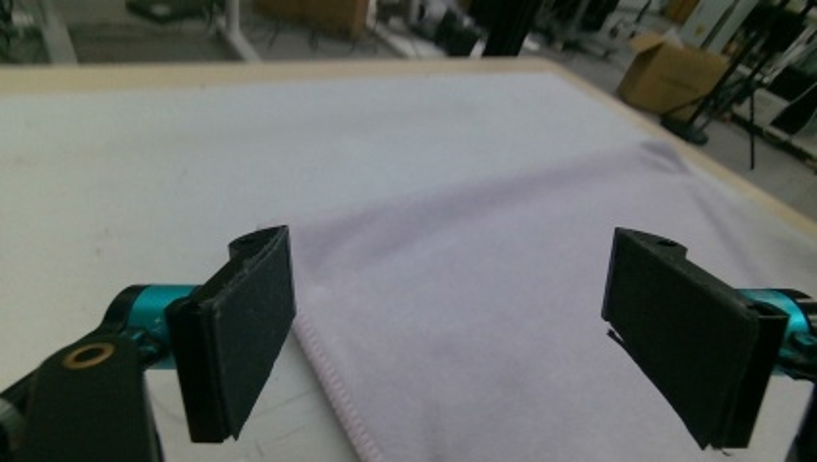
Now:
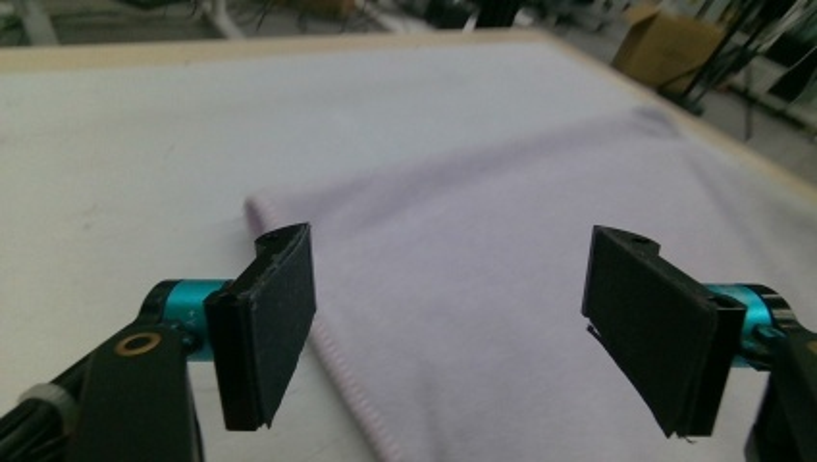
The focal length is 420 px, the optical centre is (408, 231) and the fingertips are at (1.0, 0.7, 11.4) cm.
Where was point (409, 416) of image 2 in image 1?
[414, 460]
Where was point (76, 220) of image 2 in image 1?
[87, 244]
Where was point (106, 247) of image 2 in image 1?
[117, 273]
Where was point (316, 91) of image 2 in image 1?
[328, 118]
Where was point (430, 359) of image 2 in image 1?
[436, 398]
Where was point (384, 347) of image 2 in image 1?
[390, 385]
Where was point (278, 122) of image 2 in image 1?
[290, 149]
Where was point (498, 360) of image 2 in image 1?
[505, 402]
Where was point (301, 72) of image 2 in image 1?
[314, 98]
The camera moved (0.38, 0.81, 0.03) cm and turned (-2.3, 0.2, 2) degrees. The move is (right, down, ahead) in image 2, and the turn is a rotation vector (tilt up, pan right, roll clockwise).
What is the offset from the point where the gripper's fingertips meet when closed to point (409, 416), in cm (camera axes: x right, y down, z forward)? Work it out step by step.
Match in image 1: (414, 460)
Lens distortion: small
Corrected for the turn = (414, 460) rotated by (2.3, -0.2, -2) degrees = (420, 438)
Shift in y = 438 - 416 = 22 px
Pixels from centre = 438 - 231 = 207 px
Depth = (focal length * move down - pixels from centre * move ahead) / shift = (420 * 0.81 - 207 * 0.03) / 22 = (340.2 - 6.21) / 22 = 333.99 / 22 = 15.2 cm
Right of the camera = (x - centre x) * depth / focal length = (409 - 408) * 15.2 / 420 = 0.0 cm
Down from the camera = (y - centre y) * depth / focal length = (416 - 231) * 15.2 / 420 = 6.7 cm
From the fingertips = (right, down, depth) - fingertips = (0.0, 6.7, 15.2) - (1.0, 0.7, 11.4) = (-1.0, 6.0, 3.8) cm
Between the fingers? no
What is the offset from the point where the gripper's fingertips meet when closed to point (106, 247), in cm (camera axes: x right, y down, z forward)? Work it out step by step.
Match in image 1: (117, 273)
Lens distortion: small
Corrected for the turn = (117, 273) rotated by (2.3, -0.2, -2) degrees = (117, 266)
Shift in y = 266 - 247 = 19 px
Pixels from centre = 266 - 231 = 35 px
Depth = (focal length * move down - pixels from centre * move ahead) / shift = (420 * 0.81 - 35 * 0.03) / 19 = (340.2 - 1.05) / 19 = 339.15 / 19 = 17.8 cm
Right of the camera = (x - centre x) * depth / focal length = (106 - 408) * 17.8 / 420 = -12.8 cm
Down from the camera = (y - centre y) * depth / focal length = (247 - 231) * 17.8 / 420 = 0.7 cm
From the fingertips = (right, down, depth) - fingertips = (-12.8, 0.7, 17.8) - (1.0, 0.7, 11.4) = (-13.8, 0.0, 6.4) cm
Between the fingers? no
